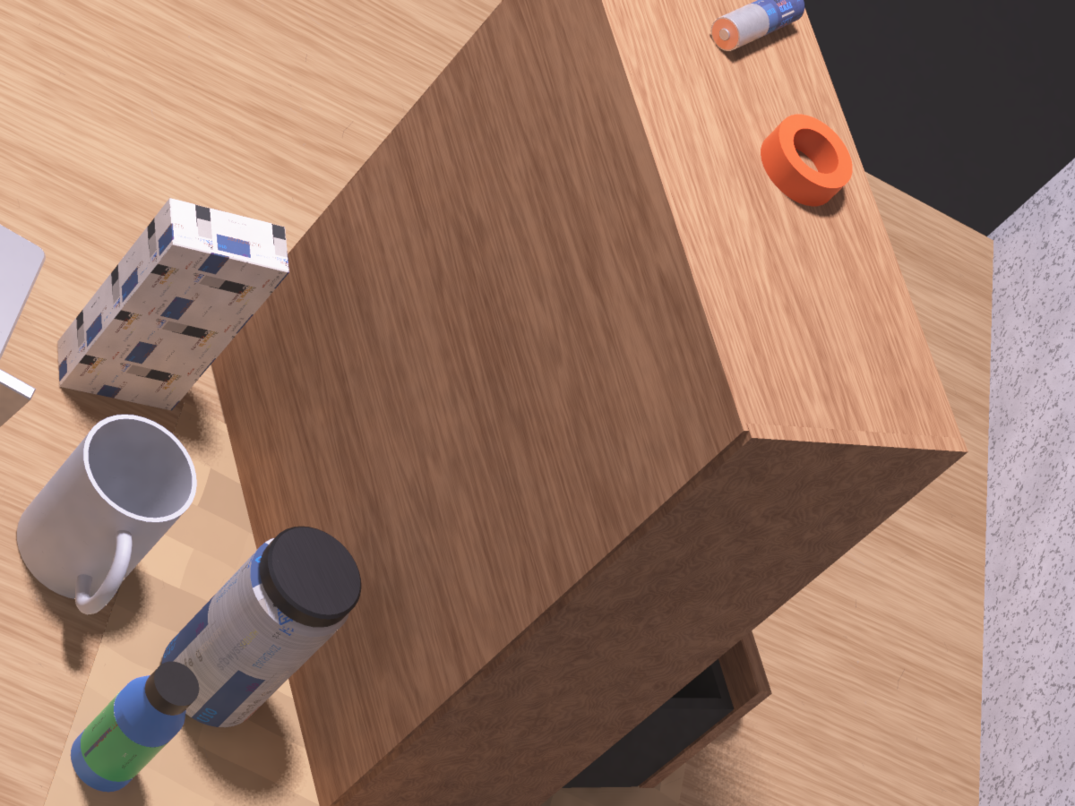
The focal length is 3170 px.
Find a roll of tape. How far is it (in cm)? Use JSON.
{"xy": [795, 170], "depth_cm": 182.9}
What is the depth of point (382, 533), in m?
2.01
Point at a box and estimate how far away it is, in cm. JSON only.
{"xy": [172, 304], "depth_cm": 205.9}
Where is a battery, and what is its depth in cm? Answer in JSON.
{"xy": [754, 21], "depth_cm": 188.0}
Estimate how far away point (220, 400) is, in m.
2.19
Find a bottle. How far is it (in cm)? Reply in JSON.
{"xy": [133, 727], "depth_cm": 191.6}
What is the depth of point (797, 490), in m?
1.79
